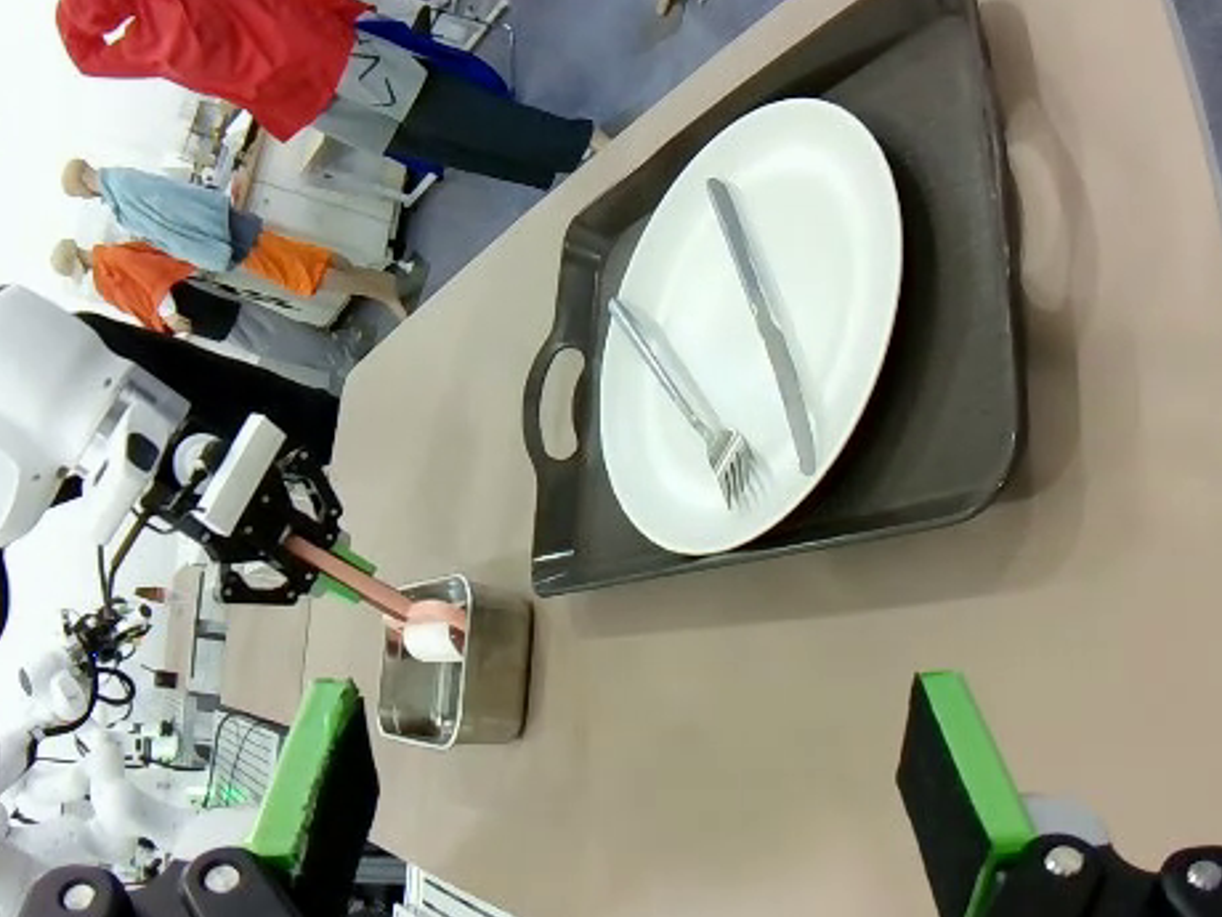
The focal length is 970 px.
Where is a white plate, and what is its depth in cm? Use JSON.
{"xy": [806, 174], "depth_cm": 50.4}
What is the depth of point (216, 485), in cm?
54.5
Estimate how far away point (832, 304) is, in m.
0.466
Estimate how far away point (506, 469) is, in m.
0.786
